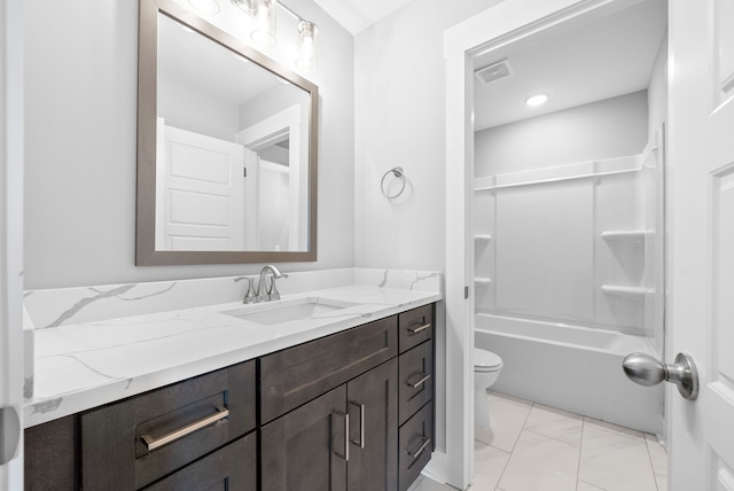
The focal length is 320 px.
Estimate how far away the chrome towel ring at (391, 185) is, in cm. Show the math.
Edge pixels: (393, 167), (393, 199)
True span ≈ 17.8 cm
Span in the image = 199 - 167 = 32 px
Depth = focal length × true span / span in the image = 320 × 17.8 / 32 = 178.0 cm
